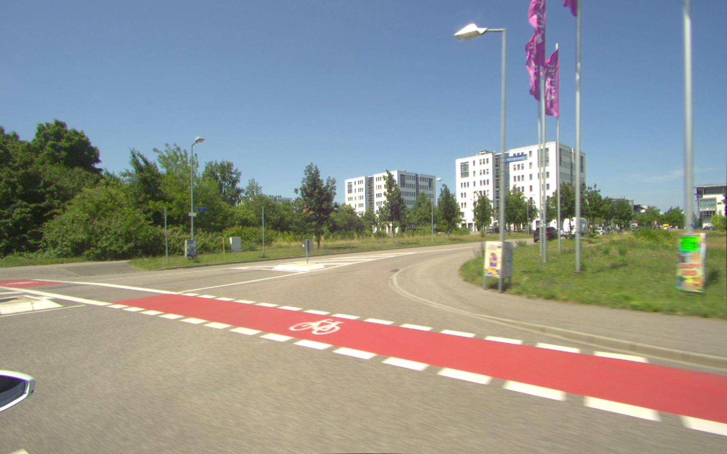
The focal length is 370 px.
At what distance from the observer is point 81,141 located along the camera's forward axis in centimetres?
3518

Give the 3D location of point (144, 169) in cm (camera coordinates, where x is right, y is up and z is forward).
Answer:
(-1777, 500, 3002)

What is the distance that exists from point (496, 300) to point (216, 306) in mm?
6197

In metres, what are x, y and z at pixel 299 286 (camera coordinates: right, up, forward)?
(-1.89, -1.48, 10.87)

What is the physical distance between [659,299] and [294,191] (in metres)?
25.0

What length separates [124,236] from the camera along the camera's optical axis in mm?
23924

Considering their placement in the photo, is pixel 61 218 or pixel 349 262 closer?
pixel 349 262

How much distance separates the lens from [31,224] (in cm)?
2550

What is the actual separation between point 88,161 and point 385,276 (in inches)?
1452

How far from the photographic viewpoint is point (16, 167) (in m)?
26.1

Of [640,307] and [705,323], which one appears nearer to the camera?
[705,323]

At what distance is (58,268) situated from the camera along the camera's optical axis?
1921 cm

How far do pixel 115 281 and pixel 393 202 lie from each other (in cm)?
2706

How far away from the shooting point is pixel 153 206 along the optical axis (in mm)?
29004

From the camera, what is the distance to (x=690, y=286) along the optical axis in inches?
314

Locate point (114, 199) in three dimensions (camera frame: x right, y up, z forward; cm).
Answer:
(-1830, 241, 2732)

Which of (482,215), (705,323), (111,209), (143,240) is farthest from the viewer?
(482,215)

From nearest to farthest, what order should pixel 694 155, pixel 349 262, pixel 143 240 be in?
pixel 694 155
pixel 349 262
pixel 143 240

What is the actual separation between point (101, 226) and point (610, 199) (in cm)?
5754

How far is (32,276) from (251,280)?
1105cm

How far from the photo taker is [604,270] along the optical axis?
13702 millimetres

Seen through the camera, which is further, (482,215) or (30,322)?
(482,215)

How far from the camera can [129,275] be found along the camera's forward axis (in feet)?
48.7
